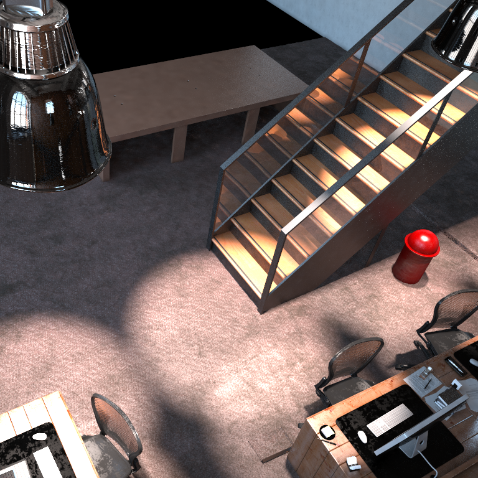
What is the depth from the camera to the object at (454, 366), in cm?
512.0
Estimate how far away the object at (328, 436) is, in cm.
453.7
